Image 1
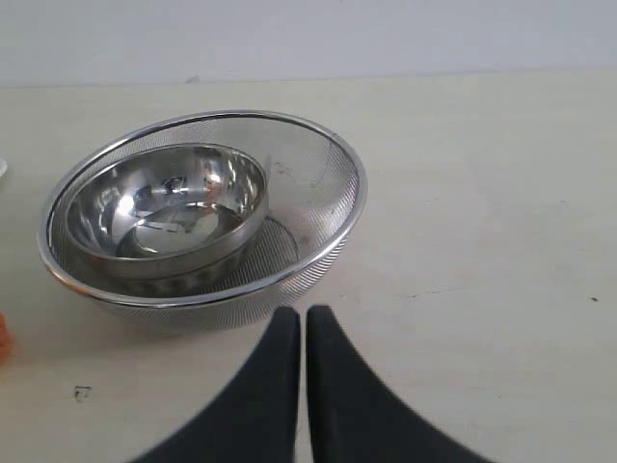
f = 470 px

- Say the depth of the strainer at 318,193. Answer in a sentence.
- Relative to the camera, the strainer at 318,193 sits at a depth of 0.347 meters.
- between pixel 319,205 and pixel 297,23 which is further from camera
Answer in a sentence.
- In this photo, of pixel 319,205 and pixel 297,23, the more distant one is pixel 297,23.
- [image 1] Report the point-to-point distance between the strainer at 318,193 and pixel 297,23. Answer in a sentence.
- The strainer at 318,193 and pixel 297,23 sit about 0.296 meters from each other.
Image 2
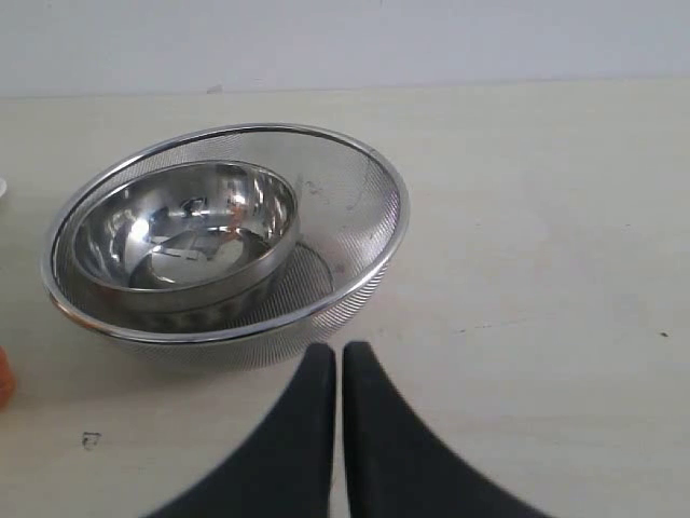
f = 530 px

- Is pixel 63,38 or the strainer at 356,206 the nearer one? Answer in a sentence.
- Looking at pixel 63,38 and the strainer at 356,206, the camera sits closer to the strainer at 356,206.
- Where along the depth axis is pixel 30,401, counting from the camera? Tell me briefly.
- The distance from the camera to pixel 30,401 is 0.284 meters.
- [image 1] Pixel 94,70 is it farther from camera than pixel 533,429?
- yes
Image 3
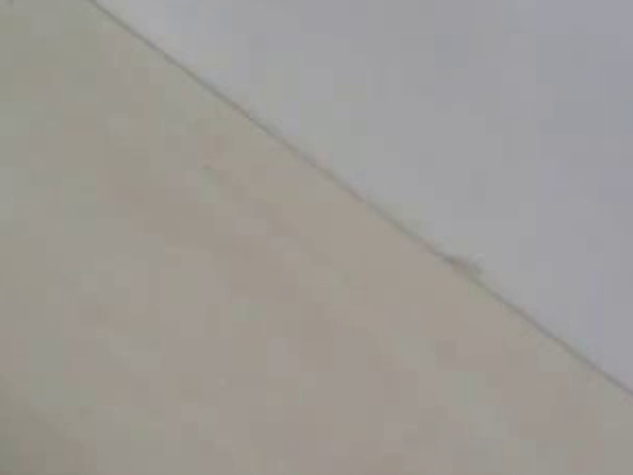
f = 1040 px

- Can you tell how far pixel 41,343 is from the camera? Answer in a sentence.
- From the viewpoint of this photo, pixel 41,343 is 0.430 meters away.
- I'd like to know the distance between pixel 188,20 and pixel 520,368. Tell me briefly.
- The distance from pixel 188,20 to pixel 520,368 is 0.246 meters.
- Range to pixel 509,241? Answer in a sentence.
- Seen from the camera, pixel 509,241 lies at a depth of 0.488 meters.
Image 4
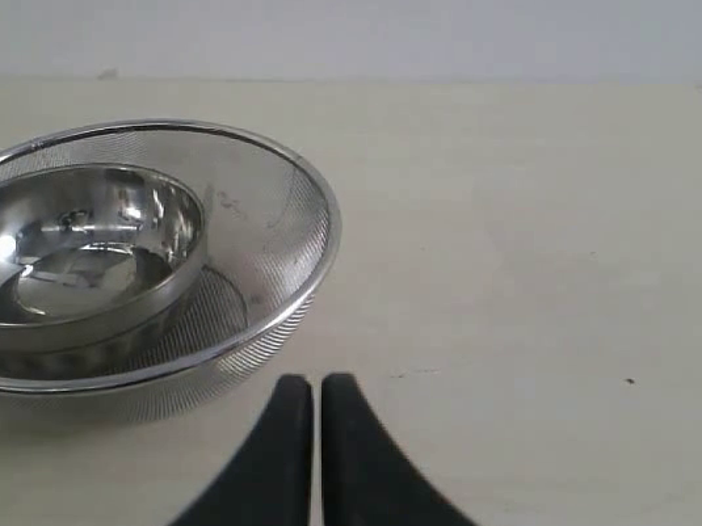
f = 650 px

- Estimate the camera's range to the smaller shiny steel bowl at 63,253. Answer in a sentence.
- The smaller shiny steel bowl at 63,253 lies at roughly 0.324 meters from the camera.
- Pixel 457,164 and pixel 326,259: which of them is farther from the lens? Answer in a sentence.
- Of pixel 457,164 and pixel 326,259, the one farther from the camera is pixel 457,164.
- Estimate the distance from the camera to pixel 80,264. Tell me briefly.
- In camera coordinates, pixel 80,264 has a depth of 0.322 meters.
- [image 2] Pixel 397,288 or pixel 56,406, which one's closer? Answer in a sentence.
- Of the two, pixel 56,406 and pixel 397,288, the one nearest the camera is pixel 56,406.
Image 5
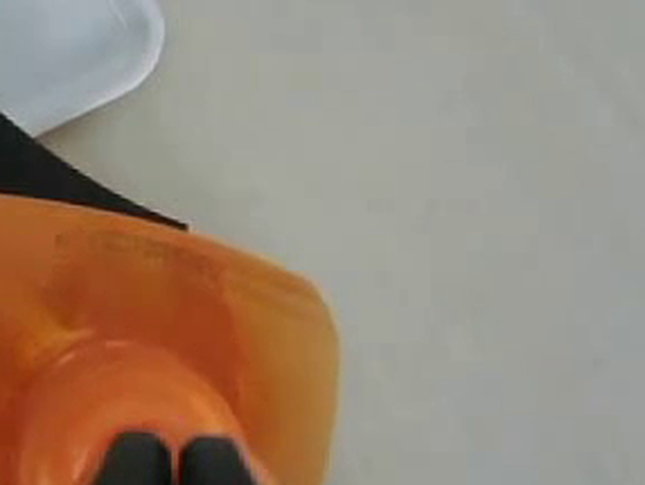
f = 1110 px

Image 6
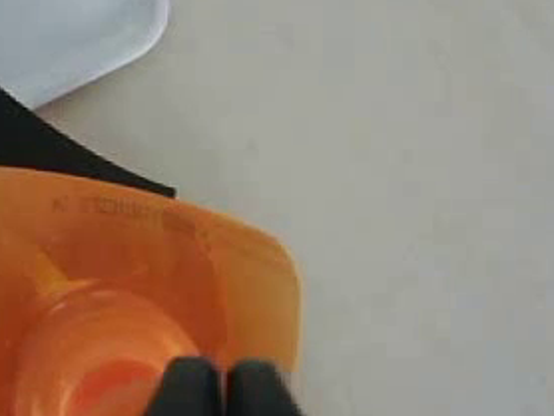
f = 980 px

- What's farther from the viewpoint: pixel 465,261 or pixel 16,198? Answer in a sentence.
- Of pixel 465,261 and pixel 16,198, the more distant from the viewpoint is pixel 465,261.
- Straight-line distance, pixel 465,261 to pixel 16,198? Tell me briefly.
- Pixel 465,261 and pixel 16,198 sit about 0.238 meters from each other.
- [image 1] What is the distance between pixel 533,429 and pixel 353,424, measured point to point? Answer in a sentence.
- The vector from pixel 533,429 to pixel 353,424 has a length of 0.209 meters.
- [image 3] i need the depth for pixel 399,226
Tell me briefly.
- From the lens, pixel 399,226 is about 0.532 meters away.
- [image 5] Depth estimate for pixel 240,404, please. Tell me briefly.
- The distance from the camera to pixel 240,404 is 0.193 meters.
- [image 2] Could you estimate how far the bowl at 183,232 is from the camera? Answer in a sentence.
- The estimated depth of the bowl at 183,232 from the camera is 0.335 meters.
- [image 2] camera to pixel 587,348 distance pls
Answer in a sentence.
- Seen from the camera, pixel 587,348 lies at a depth of 0.289 meters.
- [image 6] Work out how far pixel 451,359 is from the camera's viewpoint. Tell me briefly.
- From the lens, pixel 451,359 is about 0.394 meters away.
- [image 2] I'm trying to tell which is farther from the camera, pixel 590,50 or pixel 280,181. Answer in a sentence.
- Between pixel 280,181 and pixel 590,50, the one that lies farther from the camera is pixel 590,50.
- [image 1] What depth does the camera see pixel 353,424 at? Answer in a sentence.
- From where the picture was taken, pixel 353,424 is about 0.068 meters away.
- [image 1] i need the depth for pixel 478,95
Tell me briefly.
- The depth of pixel 478,95 is 0.527 meters.
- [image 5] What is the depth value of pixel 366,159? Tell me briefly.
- Pixel 366,159 appears at a camera distance of 0.414 meters.
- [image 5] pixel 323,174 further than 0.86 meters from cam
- no
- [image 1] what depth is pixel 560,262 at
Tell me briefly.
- Measured from the camera, pixel 560,262 is 0.318 meters away.
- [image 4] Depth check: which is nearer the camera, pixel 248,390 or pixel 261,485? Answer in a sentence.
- Between pixel 261,485 and pixel 248,390, the nearer to the camera turns out to be pixel 261,485.
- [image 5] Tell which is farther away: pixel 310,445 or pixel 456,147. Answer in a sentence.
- Seen from the camera, of pixel 310,445 and pixel 456,147 the further one is pixel 456,147.
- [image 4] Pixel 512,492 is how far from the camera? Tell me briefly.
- Measured from the camera, pixel 512,492 is 0.259 meters away.
